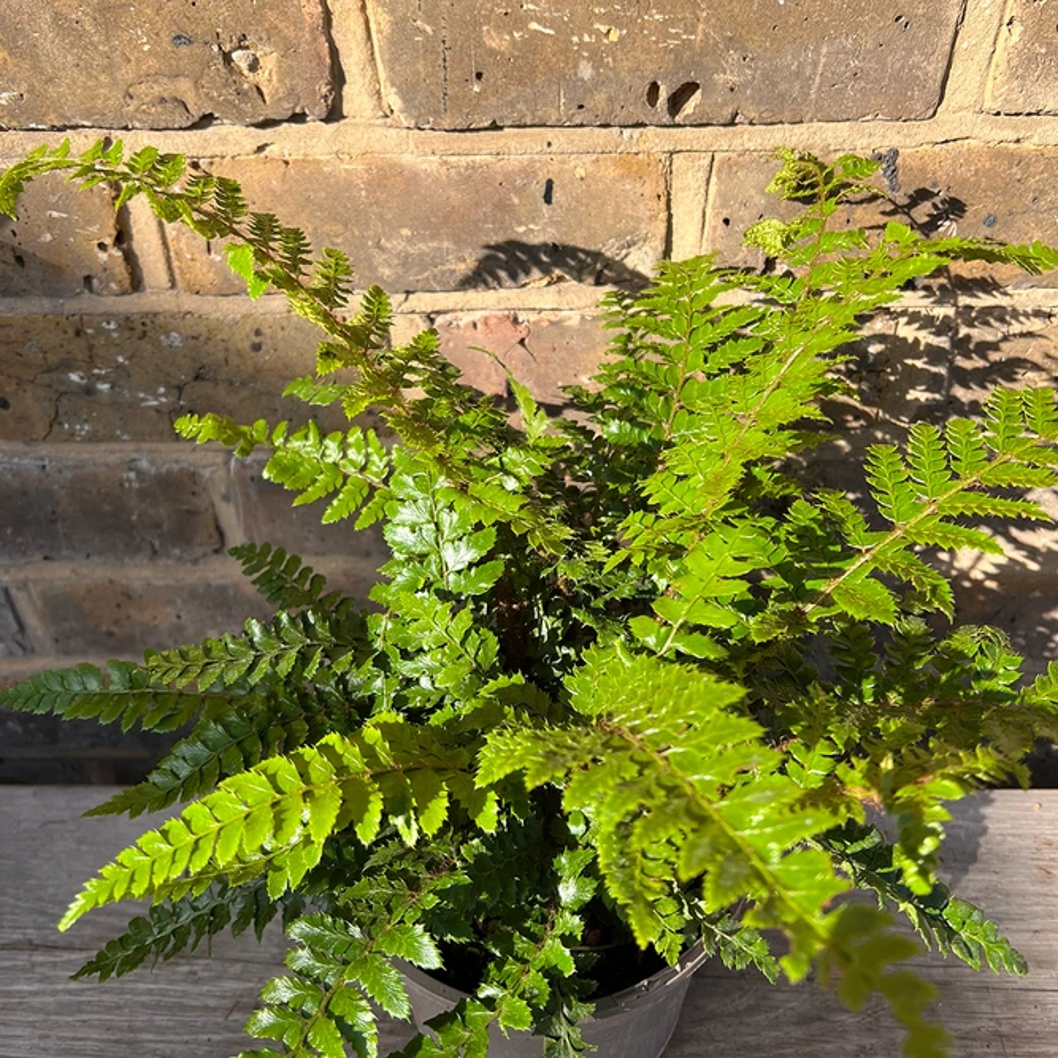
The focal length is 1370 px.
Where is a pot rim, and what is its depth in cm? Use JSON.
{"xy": [600, 1004], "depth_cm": 52.1}
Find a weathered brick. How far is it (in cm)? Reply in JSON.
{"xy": [451, 218], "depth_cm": 60.7}
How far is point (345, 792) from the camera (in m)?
0.449
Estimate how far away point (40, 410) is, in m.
0.675
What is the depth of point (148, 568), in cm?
72.8
